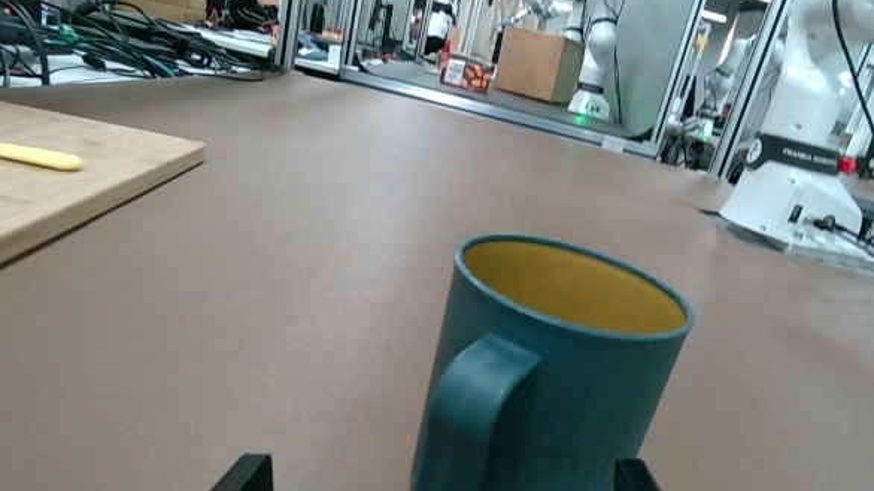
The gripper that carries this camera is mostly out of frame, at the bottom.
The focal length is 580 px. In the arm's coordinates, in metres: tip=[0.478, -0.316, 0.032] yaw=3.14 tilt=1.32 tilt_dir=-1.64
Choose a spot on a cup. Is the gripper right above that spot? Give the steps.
Cup: pixel (546, 408)
Where the gripper would land: (445, 468)
Error right in the picture ≈ 0.023 m
Error up in the picture ≈ 0.000 m
Picture right, in the arm's axes = (cos(yaw), sin(yaw)) = (cos(3.14), sin(3.14)) = (-1.000, 0.002)
Picture up, in the arm's axes = (-sin(yaw), cos(yaw)) = (-0.002, -1.000)
Move = error right × picture right + error up × picture up = 0.023 × (-1.000, 0.002) + 0.000 × (-0.002, -1.000) = (-0.023, 0.000) m
Goal = tip + move = (0.478, -0.316) + (-0.023, 0.000) = (0.455, -0.316) m
Length of the move = √((-0.023)² + 0.000²) = 0.023 m
Lined up (within 0.02 m)? 0.023 ≥ 0.02, so no
